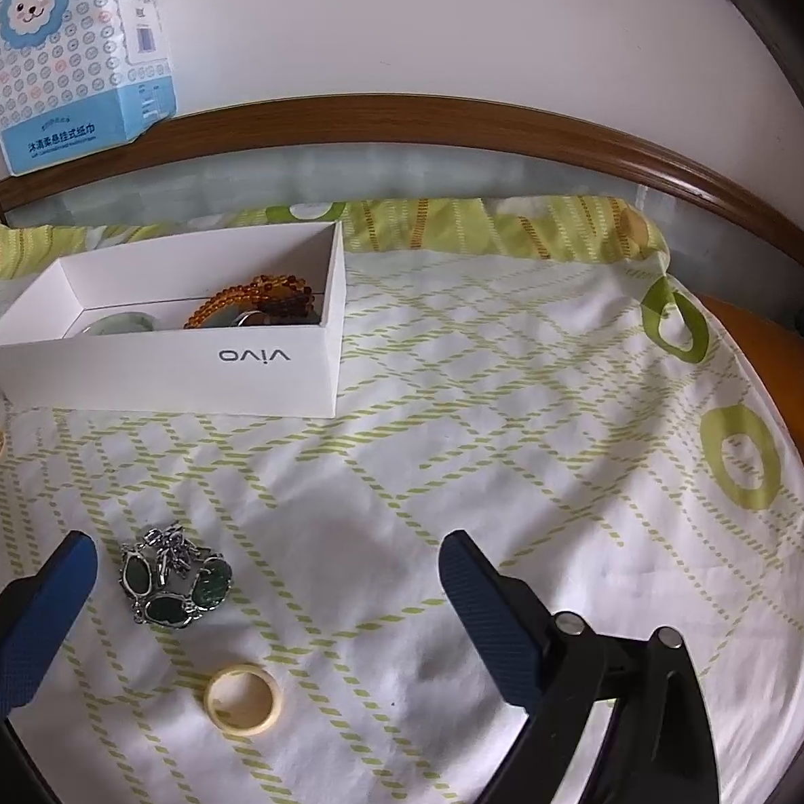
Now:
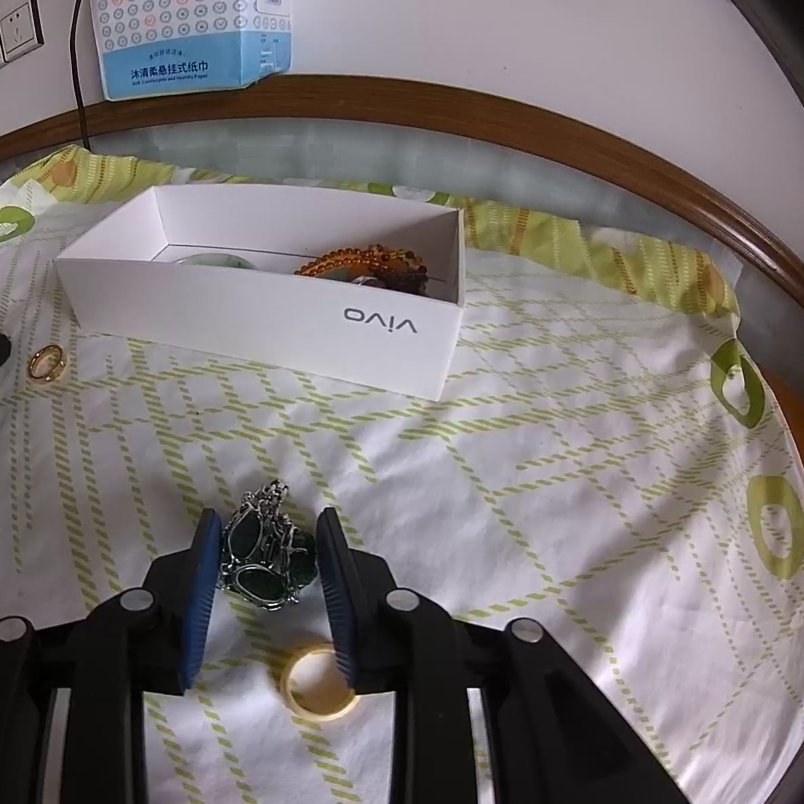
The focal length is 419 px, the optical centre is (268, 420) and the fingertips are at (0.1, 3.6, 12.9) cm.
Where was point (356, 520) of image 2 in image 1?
[259, 545]
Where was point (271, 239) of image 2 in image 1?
[173, 286]
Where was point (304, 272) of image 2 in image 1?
[195, 318]
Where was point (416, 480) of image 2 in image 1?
[317, 498]
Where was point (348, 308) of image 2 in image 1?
[222, 350]
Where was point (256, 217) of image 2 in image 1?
[156, 269]
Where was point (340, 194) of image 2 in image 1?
[229, 232]
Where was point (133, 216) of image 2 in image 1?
[43, 293]
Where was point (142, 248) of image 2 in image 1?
[55, 321]
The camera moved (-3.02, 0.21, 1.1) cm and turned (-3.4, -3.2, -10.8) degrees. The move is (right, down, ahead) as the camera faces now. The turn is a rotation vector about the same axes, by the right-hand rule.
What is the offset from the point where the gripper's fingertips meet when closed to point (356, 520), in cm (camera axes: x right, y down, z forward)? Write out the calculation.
Same point in image 1: (259, 545)
Lens distortion: small
With the camera's turn undone = (259, 545) rotated by (3.4, 3.2, 10.8) degrees = (262, 517)
Shift in x = 262 - 356 = -94 px
Pixels from centre = 262 - 268 = -6 px
Depth = (focal length × move right - pixels from centre × move ahead) / shift = (419 × (-3.02) - (-6) × 1.1) / (-94) = (-1265.38 - (-6.6)) / (-94) = -1258.78 / (-94) = 13.4 cm
Right of the camera = (x - centre x) × depth / focal length = (356 - 268) × 13.4 / 419 = 2.8 cm
Down from the camera = (y - centre y) × depth / focal length = (520 - 420) × 13.4 / 419 = 3.2 cm
Offset = (right, down, depth) - fingertips = (2.8, 3.2, 13.4) - (0.1, 3.6, 12.9) = (2.7, -0.4, 0.5) cm
Between the fingers? maybe
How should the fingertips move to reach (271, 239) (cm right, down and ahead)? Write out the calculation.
Same point in image 1: (173, 286)
Lens distortion: too large to triangulate
Depth by eye ≈ 23.0 cm
Right of the camera ≈ 0.1 cm
Down from the camera ≈ -10.7 cm
Offset = (right, down, depth) - fingertips = (0.1, -10.7, 23.0) - (0.1, 3.6, 12.9) = (0.0, -14.3, 10.1) cm
Between the fingers? no
